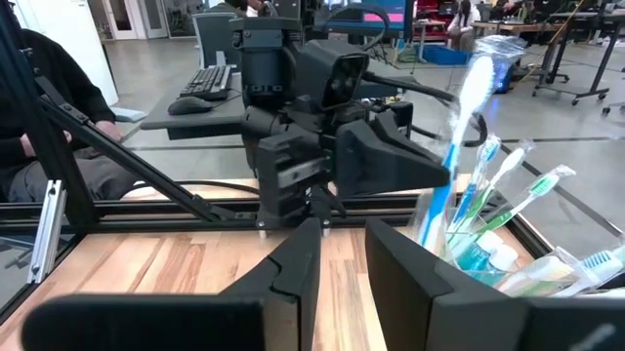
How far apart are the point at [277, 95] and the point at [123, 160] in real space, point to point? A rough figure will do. approximately 0.32 meters
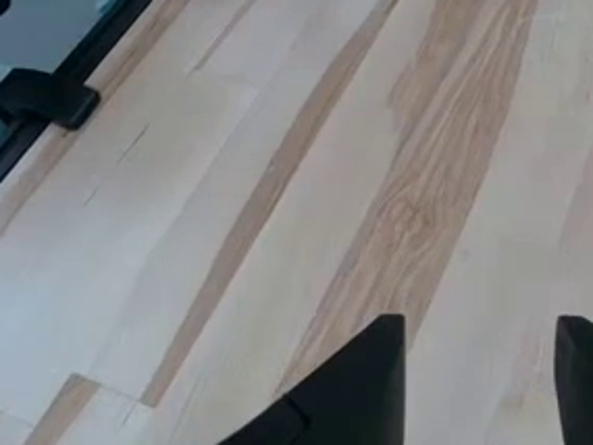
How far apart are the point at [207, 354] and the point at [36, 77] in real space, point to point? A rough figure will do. approximately 0.20 meters
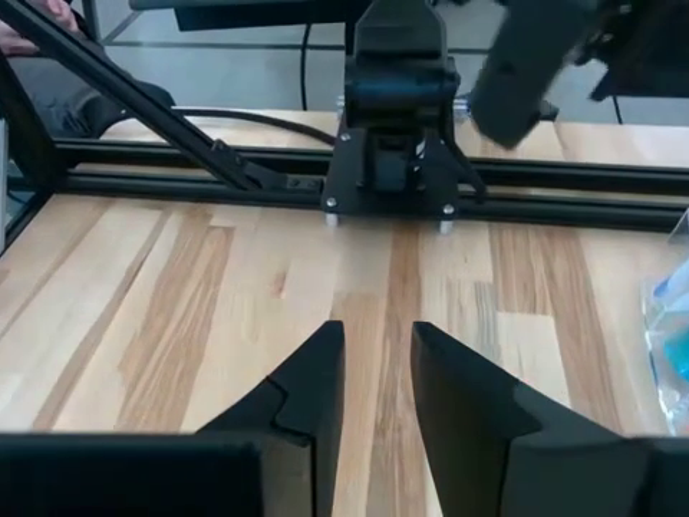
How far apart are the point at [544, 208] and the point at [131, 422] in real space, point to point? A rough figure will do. approximately 0.39 meters
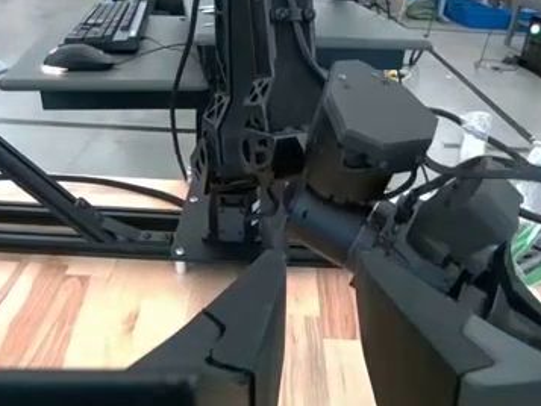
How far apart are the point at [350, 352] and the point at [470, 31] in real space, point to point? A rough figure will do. approximately 5.92 meters
